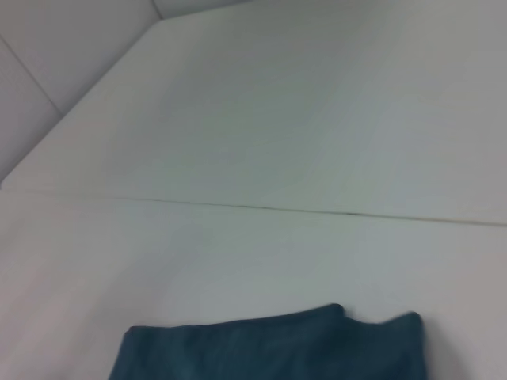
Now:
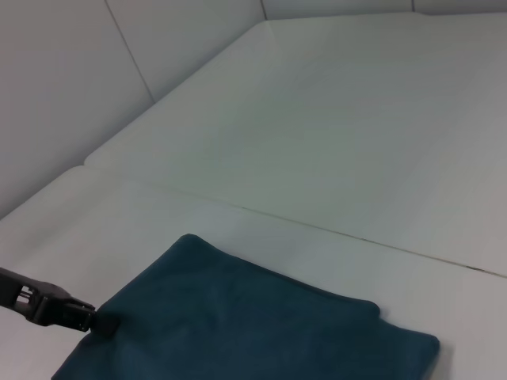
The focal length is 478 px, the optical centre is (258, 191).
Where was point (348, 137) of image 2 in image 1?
[243, 118]
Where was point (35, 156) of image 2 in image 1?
out of view
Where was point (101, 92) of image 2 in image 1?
[4, 114]
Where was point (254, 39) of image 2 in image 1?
[153, 39]
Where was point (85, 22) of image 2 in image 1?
out of view
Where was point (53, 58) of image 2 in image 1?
out of view
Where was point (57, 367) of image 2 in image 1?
out of view
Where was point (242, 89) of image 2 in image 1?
[145, 89]
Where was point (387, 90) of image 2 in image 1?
[275, 70]
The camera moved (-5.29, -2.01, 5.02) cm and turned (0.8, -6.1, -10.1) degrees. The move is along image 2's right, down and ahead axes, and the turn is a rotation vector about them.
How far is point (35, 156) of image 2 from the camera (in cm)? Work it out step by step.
Same point in image 1: out of view, so can't triangulate
Depth by eye ≈ 89.5 cm
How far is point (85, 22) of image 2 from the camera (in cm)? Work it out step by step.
Same point in image 1: out of view, so can't triangulate
Depth by eye ≈ 90.7 cm
